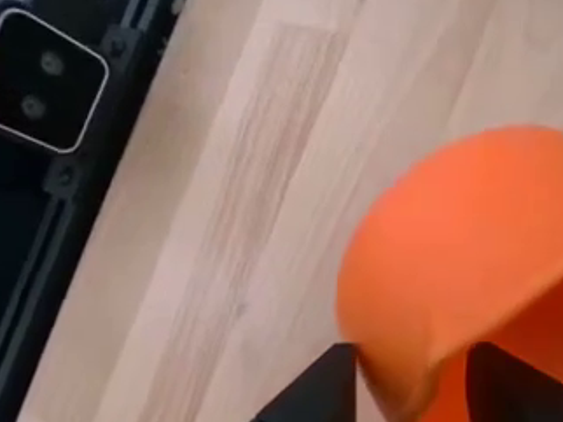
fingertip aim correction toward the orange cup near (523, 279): 13 millimetres right, then 25 millimetres up.
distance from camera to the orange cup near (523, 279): 85 millimetres.
